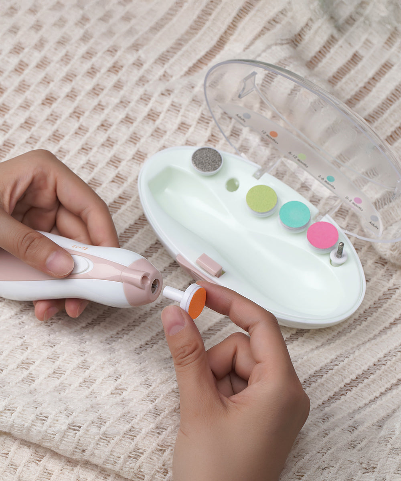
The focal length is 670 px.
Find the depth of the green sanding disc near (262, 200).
0.345 meters.
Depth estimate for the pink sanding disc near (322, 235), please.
0.331 meters.
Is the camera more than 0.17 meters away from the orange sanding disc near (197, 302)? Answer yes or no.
Yes.
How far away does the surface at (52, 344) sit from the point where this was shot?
0.309 meters.
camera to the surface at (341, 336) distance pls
0.327 meters.
